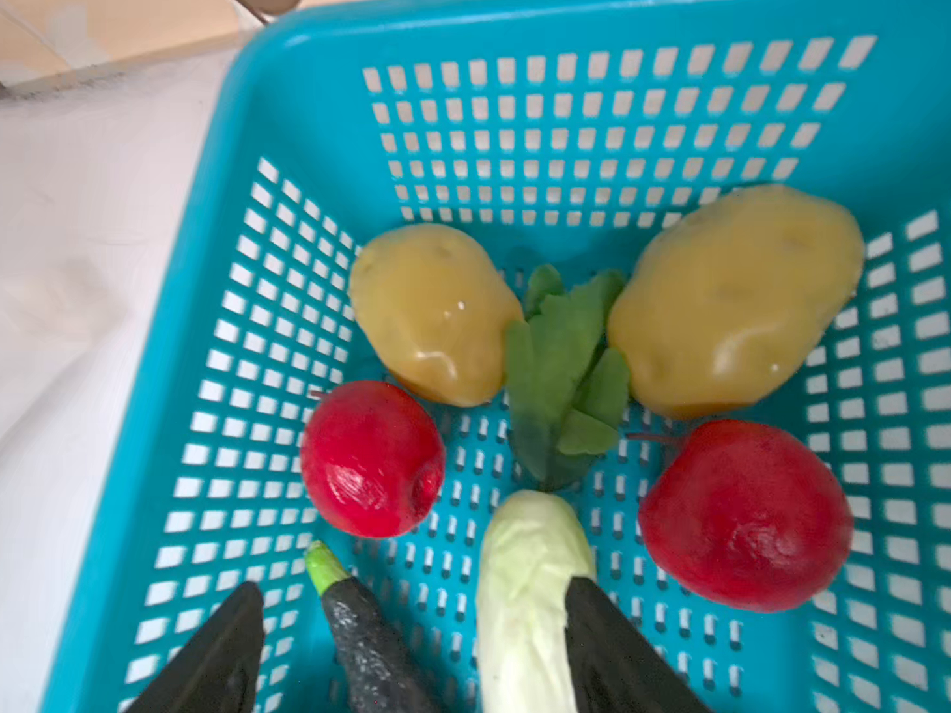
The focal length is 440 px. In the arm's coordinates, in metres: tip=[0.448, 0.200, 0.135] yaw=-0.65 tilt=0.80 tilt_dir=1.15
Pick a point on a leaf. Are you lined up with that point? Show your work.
Leaf: at (588, 438)
Where the gripper would land if it went straight down: (468, 551)
Gap right in the image ≈ 0.055 m
Gap up in the image ≈ 0.044 m
Image right, in the arm's axes = (cos(yaw), sin(yaw)) = (cos(-0.65), sin(-0.65)) = (0.796, -0.605)
Image up, in the arm's axes = (-sin(yaw), cos(yaw)) = (0.605, 0.796)
Move = gap right · image right + gap up · image up = 0.055 · (0.796, -0.605) + 0.044 · (0.605, 0.796) = (0.070, 0.002) m
Goal = tip + move = (0.448, 0.200) + (0.070, 0.002) = (0.518, 0.202) m
Distance to move = √(0.070² + 0.002²) = 0.070 m
Lined up (within 0.02 m)? 0.070 ≥ 0.02, so no
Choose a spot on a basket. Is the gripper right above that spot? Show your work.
Basket: at (540, 112)
Where the gripper would land if it went straight down: (468, 551)
Gap right in the image ≈ 0.042 m
Gap up in the image ≈ 0.158 m
Image right, in the arm's axes = (cos(yaw), sin(yaw)) = (cos(-0.65), sin(-0.65)) = (0.796, -0.605)
Image up, in the arm's axes = (-sin(yaw), cos(yaw)) = (0.605, 0.796)
Move = gap right · image right + gap up · image up = 0.042 · (0.796, -0.605) + 0.158 · (0.605, 0.796) = (0.129, 0.100) m
Goal = tip + move = (0.448, 0.200) + (0.129, 0.100) = (0.577, 0.300) m
Distance to move = √(0.129² + 0.100²) = 0.163 m
Lined up (within 0.02 m)? 0.163 ≥ 0.02, so no
